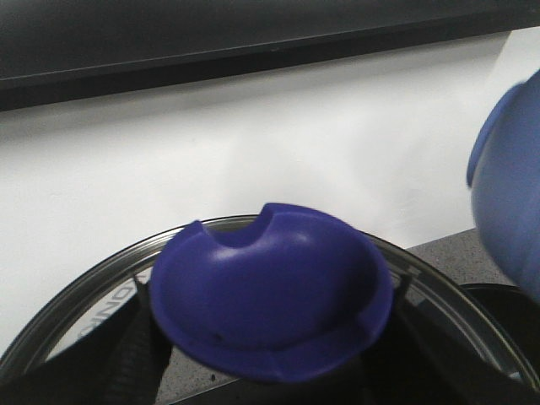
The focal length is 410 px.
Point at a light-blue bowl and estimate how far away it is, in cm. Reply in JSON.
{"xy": [503, 170], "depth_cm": 20.2}
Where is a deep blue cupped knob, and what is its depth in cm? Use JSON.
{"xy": [282, 297], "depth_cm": 11.5}
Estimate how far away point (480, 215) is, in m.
0.217
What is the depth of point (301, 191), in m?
0.468
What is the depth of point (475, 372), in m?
0.071
